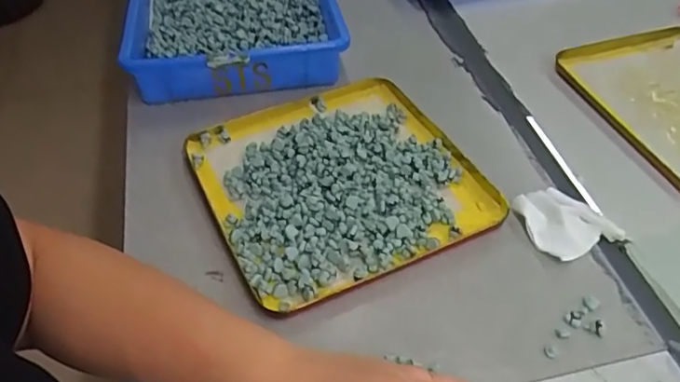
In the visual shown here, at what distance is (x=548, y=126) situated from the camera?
72.7 centimetres

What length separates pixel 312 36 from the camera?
0.75 meters

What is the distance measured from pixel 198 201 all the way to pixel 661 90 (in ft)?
1.72

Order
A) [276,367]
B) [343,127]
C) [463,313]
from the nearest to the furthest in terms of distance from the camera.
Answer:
[276,367] < [463,313] < [343,127]

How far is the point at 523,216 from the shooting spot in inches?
20.77

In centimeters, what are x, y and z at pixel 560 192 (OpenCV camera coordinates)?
(20.8, 0.1, 55.5)

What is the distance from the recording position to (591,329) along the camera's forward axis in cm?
45.3

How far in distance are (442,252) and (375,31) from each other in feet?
1.69

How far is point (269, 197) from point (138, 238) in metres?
0.13

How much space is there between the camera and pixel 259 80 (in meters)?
0.68

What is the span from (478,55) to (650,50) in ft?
0.67

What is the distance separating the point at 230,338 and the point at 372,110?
33.8 cm

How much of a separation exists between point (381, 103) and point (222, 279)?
278mm

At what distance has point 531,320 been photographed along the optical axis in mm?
463

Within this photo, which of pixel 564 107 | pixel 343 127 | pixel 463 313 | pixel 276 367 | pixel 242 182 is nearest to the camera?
pixel 276 367

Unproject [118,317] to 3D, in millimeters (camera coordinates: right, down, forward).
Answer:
(-152, 87, 402)

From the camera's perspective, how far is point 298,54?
2.168 feet

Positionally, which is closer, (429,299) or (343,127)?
(429,299)

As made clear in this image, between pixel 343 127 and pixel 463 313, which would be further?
pixel 343 127

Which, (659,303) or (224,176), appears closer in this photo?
(659,303)

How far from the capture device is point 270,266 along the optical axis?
49.1cm

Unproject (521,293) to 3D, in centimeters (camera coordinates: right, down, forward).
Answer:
(14.8, 8.3, 48.0)

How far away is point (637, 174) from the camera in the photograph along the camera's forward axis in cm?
61.3
